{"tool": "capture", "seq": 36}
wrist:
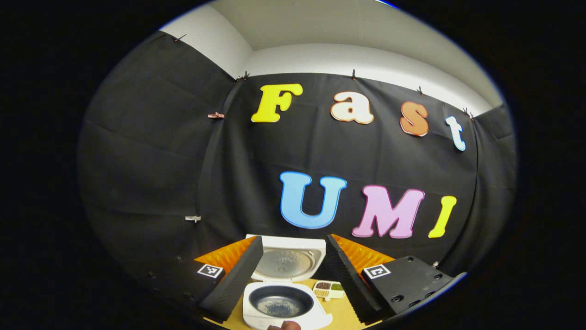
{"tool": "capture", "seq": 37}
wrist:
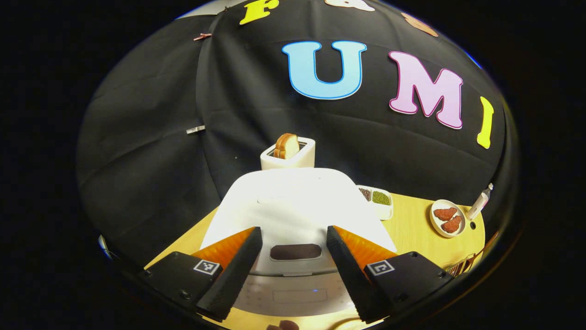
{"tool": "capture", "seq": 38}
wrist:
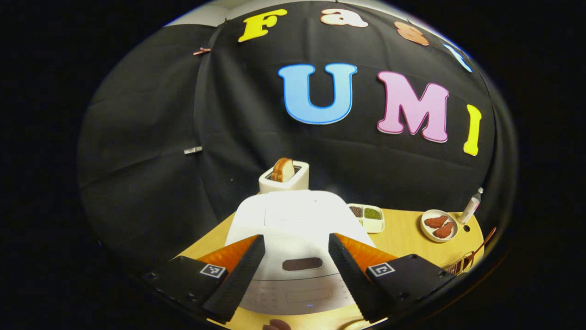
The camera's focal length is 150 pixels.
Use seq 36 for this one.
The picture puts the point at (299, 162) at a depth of 71.9cm.
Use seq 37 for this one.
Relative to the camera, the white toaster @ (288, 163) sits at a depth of 41.5cm.
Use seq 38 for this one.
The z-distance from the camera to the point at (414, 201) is 50.6cm.
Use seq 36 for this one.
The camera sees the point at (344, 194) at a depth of 64.5cm.
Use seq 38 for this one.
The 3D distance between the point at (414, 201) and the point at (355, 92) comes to 60.9cm.
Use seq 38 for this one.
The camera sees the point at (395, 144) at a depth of 48.4cm.
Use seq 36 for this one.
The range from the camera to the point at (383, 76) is 70.0cm.
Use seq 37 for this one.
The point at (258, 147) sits 69.4cm from the camera.
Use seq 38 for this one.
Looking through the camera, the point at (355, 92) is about 46.3cm away.
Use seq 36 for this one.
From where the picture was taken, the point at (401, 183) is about 57.6cm away.
